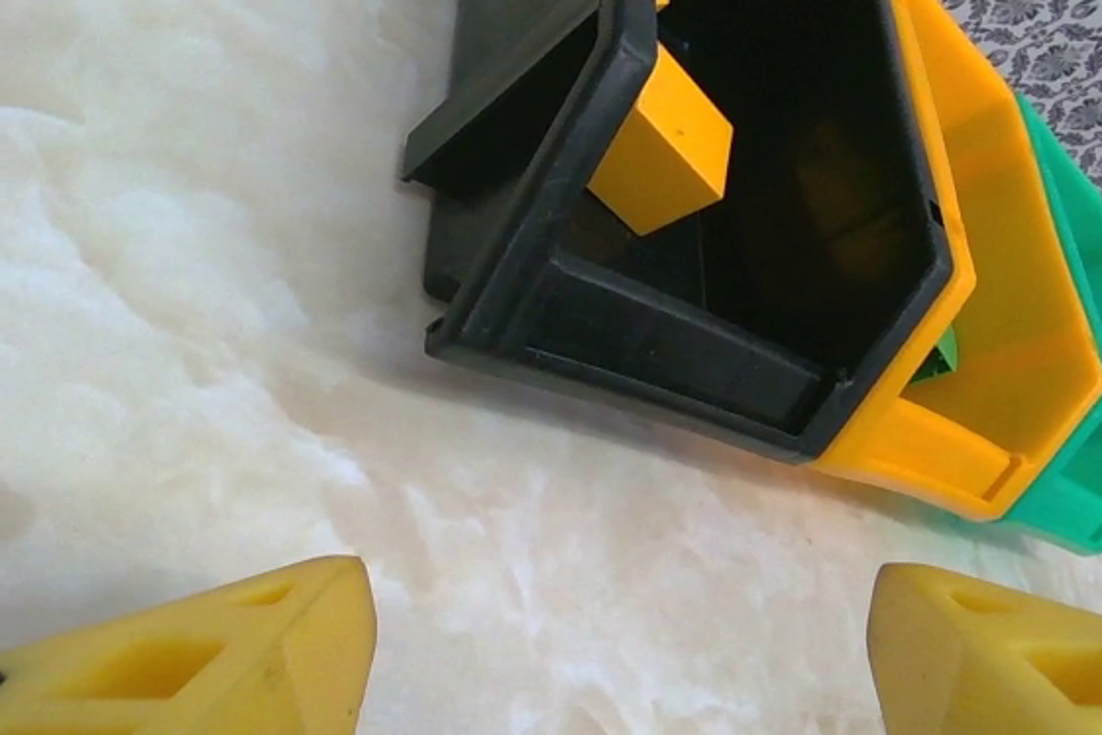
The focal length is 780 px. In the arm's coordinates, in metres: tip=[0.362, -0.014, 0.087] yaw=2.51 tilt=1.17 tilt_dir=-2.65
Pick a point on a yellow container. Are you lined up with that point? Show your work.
Yellow container: at (1002, 350)
Going straight down, the gripper lands at: (330, 648)
Offset right in the image ≈ 0.222 m
Offset up in the image ≈ 0.122 m
Image right, in the arm's axes = (cos(yaw), sin(yaw)) = (cos(2.51), sin(2.51)) = (-0.807, 0.590)
Image up, in the arm's axes = (-sin(yaw), cos(yaw)) = (-0.590, -0.807)
Move = offset right × image right + offset up × image up = 0.222 × (-0.807, 0.590) + 0.122 × (-0.590, -0.807) = (-0.251, 0.033) m
Goal = tip + move = (0.362, -0.014) + (-0.251, 0.033) = (0.111, 0.019) m
Distance to move = √((-0.251)² + 0.033²) = 0.253 m
Lined up (within 0.02 m)? 0.253 ≥ 0.02, so no
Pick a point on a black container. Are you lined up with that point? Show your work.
Black container: at (590, 311)
Going straight down, the gripper lands at: (330, 648)
Offset right in the image ≈ 0.022 m
Offset up in the image ≈ 0.062 m
Image right, in the arm's axes = (cos(yaw), sin(yaw)) = (cos(2.51), sin(2.51)) = (-0.807, 0.590)
Image up, in the arm's axes = (-sin(yaw), cos(yaw)) = (-0.590, -0.807)
Move = offset right × image right + offset up × image up = 0.022 × (-0.807, 0.590) + 0.062 × (-0.590, -0.807) = (-0.054, -0.037) m
Goal = tip + move = (0.362, -0.014) + (-0.054, -0.037) = (0.308, -0.051) m
Distance to move = √((-0.054)² + (-0.037)²) = 0.065 m
Lined up (within 0.02 m)? 0.065 ≥ 0.02, so no
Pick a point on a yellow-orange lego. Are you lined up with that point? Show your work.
Yellow-orange lego: at (659, 144)
Going straight down, the gripper lands at: (330, 648)
Offset right in the image ≈ 0.049 m
Offset up in the image ≈ 0.128 m
Image right, in the arm's axes = (cos(yaw), sin(yaw)) = (cos(2.51), sin(2.51)) = (-0.807, 0.590)
Image up, in the arm's axes = (-sin(yaw), cos(yaw)) = (-0.590, -0.807)
Move = offset right × image right + offset up × image up = 0.049 × (-0.807, 0.590) + 0.128 × (-0.590, -0.807) = (-0.115, -0.074) m
Goal = tip + move = (0.362, -0.014) + (-0.115, -0.074) = (0.247, -0.088) m
Distance to move = √((-0.115)² + (-0.074)²) = 0.137 m
Lined up (within 0.02 m)? 0.137 ≥ 0.02, so no
